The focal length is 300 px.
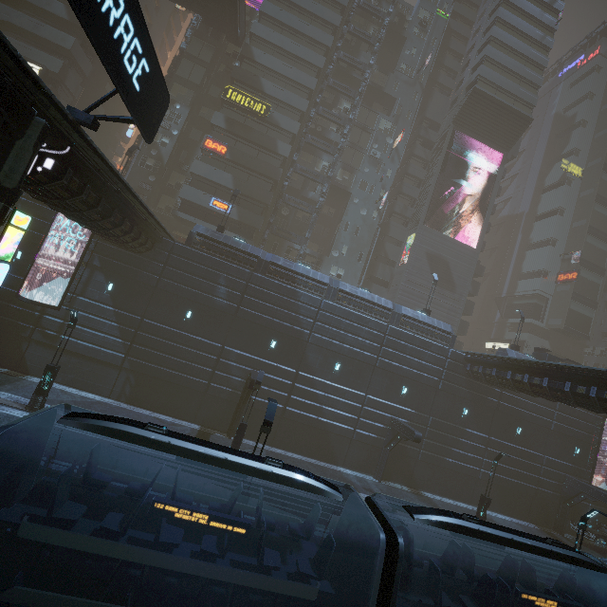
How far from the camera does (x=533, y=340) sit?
50.9 m

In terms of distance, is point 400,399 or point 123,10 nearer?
point 123,10

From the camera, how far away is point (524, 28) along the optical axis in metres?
40.1

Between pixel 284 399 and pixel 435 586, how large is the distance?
1686 centimetres

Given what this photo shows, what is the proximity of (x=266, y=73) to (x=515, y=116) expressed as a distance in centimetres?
3214

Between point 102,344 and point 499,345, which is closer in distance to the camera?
point 102,344

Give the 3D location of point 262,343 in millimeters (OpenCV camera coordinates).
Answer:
(-3173, 3100, 23344)

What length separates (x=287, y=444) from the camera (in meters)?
23.2

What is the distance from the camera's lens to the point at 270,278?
24.0 m

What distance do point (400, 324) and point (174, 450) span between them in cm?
2257

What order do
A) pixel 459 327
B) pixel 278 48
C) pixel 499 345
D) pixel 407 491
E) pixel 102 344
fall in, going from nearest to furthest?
pixel 102 344 < pixel 407 491 < pixel 278 48 < pixel 459 327 < pixel 499 345

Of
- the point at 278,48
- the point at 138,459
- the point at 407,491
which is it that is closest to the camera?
the point at 138,459

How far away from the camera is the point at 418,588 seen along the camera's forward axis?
25.9 feet

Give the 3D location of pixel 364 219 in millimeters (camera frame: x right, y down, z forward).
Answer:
(7855, -10777, 38969)

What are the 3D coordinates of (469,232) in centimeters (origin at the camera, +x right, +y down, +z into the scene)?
(2404, -1027, 4409)

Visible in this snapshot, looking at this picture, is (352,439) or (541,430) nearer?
(352,439)

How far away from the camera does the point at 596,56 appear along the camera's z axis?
58.3 meters

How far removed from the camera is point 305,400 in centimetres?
2356

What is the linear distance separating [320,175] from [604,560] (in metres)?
43.6

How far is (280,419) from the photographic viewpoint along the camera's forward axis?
2347 cm

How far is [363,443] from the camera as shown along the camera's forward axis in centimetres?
2439

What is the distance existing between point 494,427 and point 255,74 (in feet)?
143

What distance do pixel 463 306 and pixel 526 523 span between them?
74.1ft
